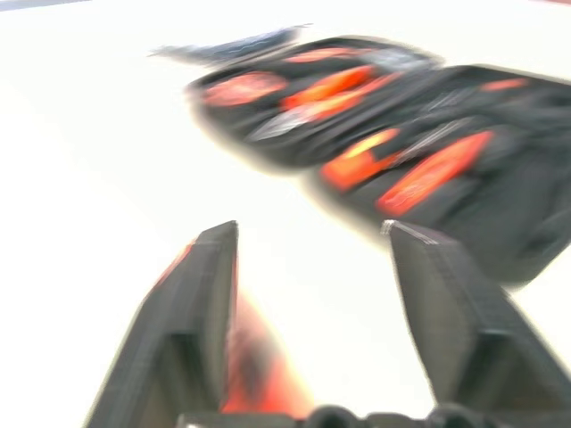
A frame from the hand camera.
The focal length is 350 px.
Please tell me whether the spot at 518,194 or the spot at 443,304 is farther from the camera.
The spot at 518,194

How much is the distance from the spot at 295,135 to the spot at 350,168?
Approx. 4.6 centimetres

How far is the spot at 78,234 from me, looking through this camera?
Approx. 19.4 centimetres

